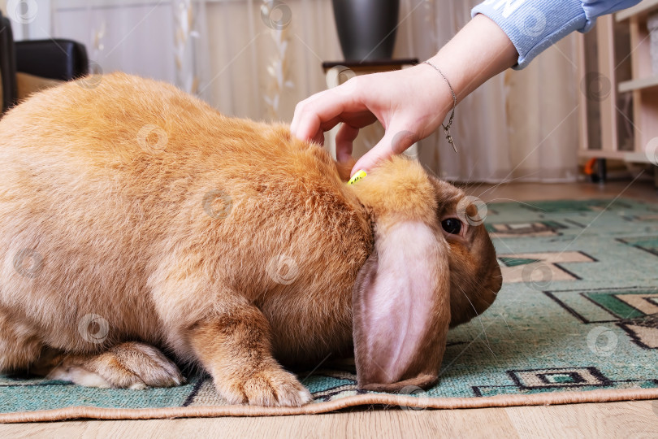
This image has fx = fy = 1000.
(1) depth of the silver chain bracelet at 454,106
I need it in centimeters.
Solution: 83.5 centimeters
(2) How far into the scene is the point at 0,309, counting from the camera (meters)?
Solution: 0.732 meters
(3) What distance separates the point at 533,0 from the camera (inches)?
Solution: 32.7 inches
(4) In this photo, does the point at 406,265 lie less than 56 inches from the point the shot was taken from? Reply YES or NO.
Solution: YES
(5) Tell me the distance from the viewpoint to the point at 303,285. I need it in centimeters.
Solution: 71.4 centimeters
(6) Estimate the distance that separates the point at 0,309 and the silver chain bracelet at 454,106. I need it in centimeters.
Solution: 39.6 centimeters
